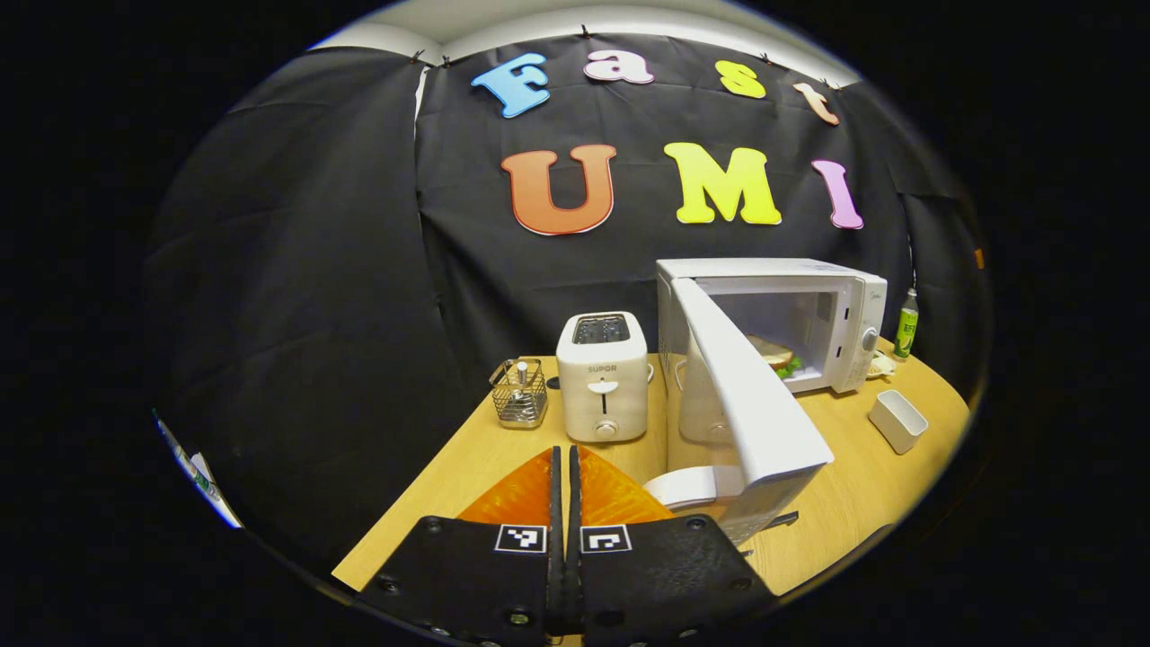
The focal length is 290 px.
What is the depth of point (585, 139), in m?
0.609
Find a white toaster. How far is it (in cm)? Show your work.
Location: (600, 353)
Endpoints: (560, 381), (651, 372)
Span in the image = √((651 − 560)² + (381 − 372)²) = 91 px
Actual span ≈ 11.5 cm
Depth = focal length × actual span / span in the image = 290 × 11.5 / 91 = 36.6 cm
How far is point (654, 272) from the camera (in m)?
0.703
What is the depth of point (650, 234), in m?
0.680
